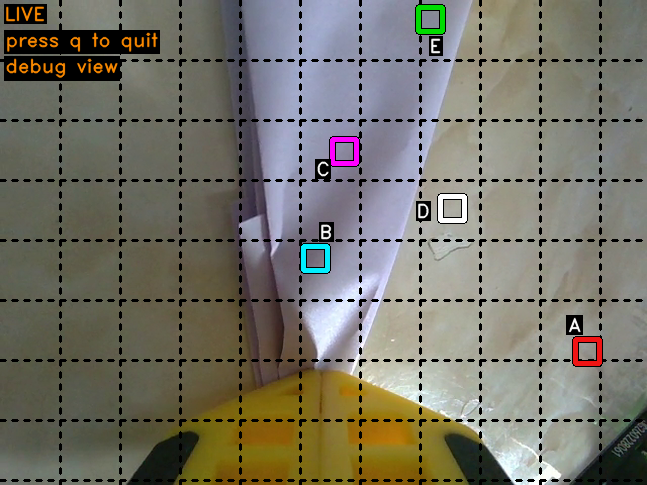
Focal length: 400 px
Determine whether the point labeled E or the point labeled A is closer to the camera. Between the point labeled E and the point labeled A, the one closer to the camera is the point labeled E.
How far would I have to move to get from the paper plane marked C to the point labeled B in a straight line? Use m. In the real scene, the paper plane marked C and the point labeled B are separated by 0.021 m, point to point.
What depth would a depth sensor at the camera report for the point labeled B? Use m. The camera sees the point labeled B at a depth of 0.078 m.
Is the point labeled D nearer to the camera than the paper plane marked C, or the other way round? Of the point labeled D and the paper plane marked C, the one nearer the lens is the paper plane marked C.
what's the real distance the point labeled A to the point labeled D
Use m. The actual distance between the point labeled A and the point labeled D is close to 0.141 m.
